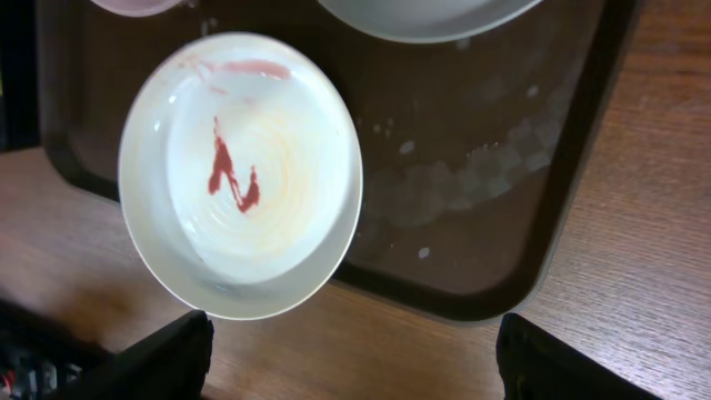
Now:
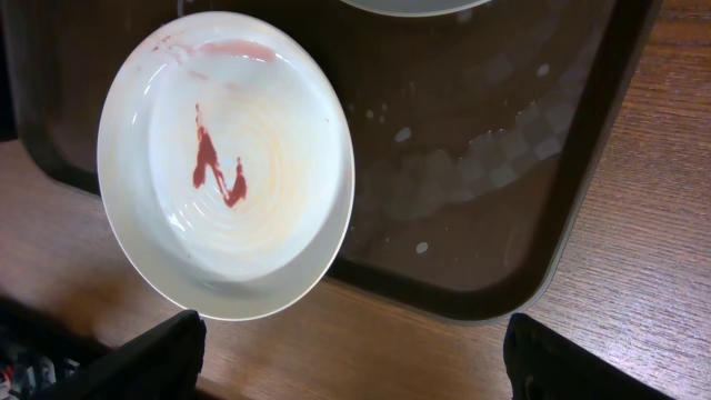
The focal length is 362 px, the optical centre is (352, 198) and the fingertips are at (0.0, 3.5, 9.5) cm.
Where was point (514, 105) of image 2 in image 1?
[508, 121]
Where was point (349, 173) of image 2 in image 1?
[357, 182]
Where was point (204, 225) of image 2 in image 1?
[218, 229]
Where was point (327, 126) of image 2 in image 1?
[337, 138]
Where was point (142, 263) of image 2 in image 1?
[156, 265]
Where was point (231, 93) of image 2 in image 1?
[248, 107]
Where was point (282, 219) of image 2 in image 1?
[292, 225]
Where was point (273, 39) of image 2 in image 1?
[289, 58]
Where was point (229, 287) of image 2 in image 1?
[239, 289]
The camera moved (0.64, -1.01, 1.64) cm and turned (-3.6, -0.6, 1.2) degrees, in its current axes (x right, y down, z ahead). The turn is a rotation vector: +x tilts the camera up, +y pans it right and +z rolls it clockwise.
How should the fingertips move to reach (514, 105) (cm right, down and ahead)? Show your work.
In image 1: (508, 121)
Lens distortion: small, but the shift is too small to rely on once the turn is undone
Depth by eye ≈ 18.5 cm
Right of the camera = (x − centre x) × depth ÷ focal length = (514 − 352) × 18.5 ÷ 362 = 8.3 cm
Down from the camera = (y − centre y) × depth ÷ focal length = (105 − 198) × 18.5 ÷ 362 = -4.8 cm
From the fingertips = (right, down, depth) − fingertips = (8.3, -4.8, 18.5) − (0.0, 3.5, 9.5) = (8.3, -8.3, 9.0) cm
Between the fingers? no
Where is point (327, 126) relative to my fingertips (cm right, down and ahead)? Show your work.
In image 1: (337, 138)
Lens distortion: small
Without the rotation = (337, 138) rotated by (3.6, 0.6, -1.2) degrees = (339, 115)
Parallax in x = 339 − 327 = 12 px
Pixels from centre = 339 − 352 = -13 px
Depth = (focal length × move right − pixels from centre × move ahead) ÷ parallax = (362 × 0.64 − (-13) × 1.64) ÷ 12 = (231.68 − (-21.32)) ÷ 12 = 253 ÷ 12 = 21.1 cm
Right of the camera = (x − centre x) × depth ÷ focal length = (327 − 352) × 21.1 ÷ 362 = -1.5 cm
Down from the camera = (y − centre y) × depth ÷ focal length = (126 − 198) × 21.1 ÷ 362 = -4.2 cm
From the fingertips = (right, down, depth) − fingertips = (-1.5, -4.2, 21.1) − (0.0, 3.5, 9.5) = (-1.5, -7.7, 11.6) cm
Between the fingers? no
